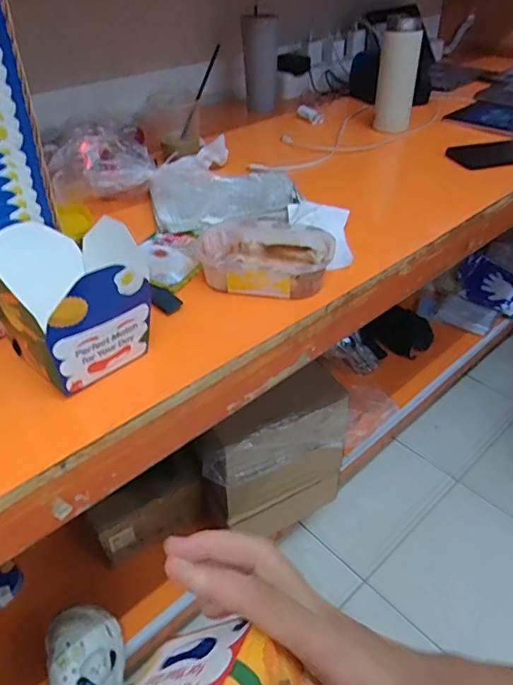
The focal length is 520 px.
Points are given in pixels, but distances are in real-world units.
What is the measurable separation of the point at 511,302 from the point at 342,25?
914 mm

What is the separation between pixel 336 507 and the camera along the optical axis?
1454 millimetres

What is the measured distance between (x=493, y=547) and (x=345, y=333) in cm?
97.0

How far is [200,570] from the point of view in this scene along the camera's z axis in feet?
0.746

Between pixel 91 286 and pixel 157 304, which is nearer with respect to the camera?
pixel 91 286

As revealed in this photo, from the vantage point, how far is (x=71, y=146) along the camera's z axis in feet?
2.385

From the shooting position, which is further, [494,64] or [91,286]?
[494,64]

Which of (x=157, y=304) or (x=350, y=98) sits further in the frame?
(x=350, y=98)

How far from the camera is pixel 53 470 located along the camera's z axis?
39.2 cm

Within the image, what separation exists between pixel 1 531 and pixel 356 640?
10.71 inches

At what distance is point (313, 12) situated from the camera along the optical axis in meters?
1.117

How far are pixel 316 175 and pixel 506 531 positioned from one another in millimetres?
971

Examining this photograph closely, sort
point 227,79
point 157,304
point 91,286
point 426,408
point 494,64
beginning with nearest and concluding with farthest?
1. point 91,286
2. point 157,304
3. point 227,79
4. point 494,64
5. point 426,408

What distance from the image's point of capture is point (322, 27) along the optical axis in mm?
1168

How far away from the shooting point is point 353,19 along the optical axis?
49.46 inches

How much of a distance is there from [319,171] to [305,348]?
73.9cm

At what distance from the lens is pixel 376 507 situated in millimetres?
1418

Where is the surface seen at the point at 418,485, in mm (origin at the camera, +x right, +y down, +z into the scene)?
(438, 384, 1397)

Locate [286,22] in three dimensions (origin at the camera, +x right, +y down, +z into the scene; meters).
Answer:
(0.068, -0.727, 1.176)

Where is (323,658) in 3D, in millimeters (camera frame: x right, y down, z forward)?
(30, 140, 230)

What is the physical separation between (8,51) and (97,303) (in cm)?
19.3

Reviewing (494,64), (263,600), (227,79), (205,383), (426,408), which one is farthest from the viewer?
(426,408)

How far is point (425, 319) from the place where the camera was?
5.159 feet
